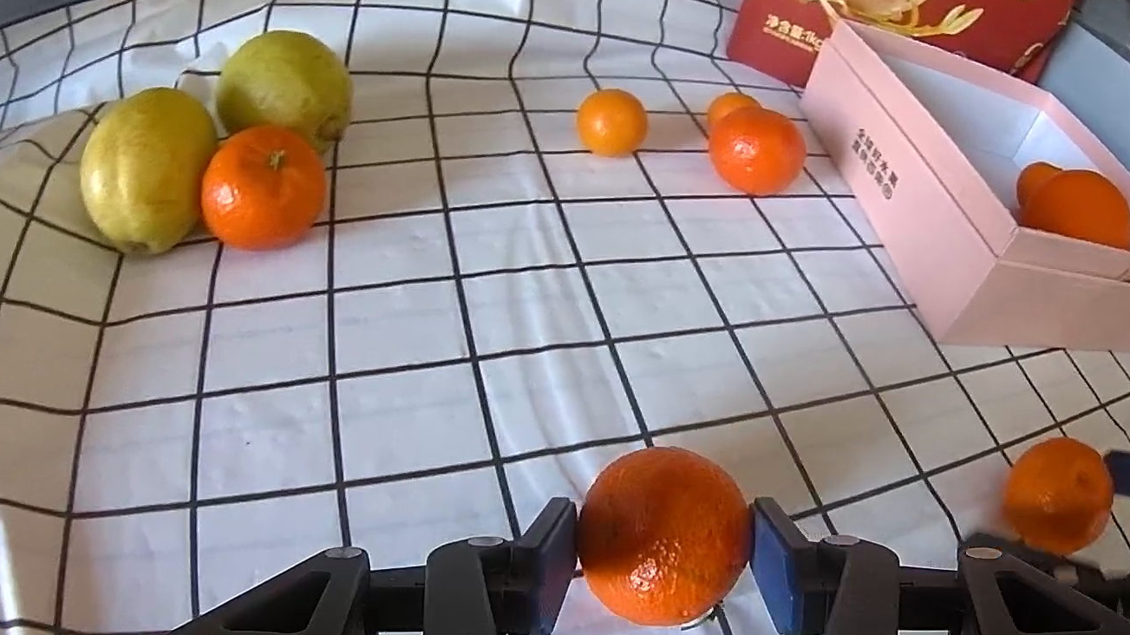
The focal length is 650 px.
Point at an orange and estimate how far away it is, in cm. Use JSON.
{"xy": [662, 520], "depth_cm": 12.8}
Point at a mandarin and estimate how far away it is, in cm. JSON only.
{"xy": [1057, 494], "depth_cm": 19.1}
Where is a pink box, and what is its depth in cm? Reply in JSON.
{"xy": [1004, 302], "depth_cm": 25.2}
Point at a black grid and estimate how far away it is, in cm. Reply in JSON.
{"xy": [219, 399], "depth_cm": 17.3}
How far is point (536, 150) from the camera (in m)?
0.292
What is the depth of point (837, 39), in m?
0.340
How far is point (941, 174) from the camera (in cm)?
26.0
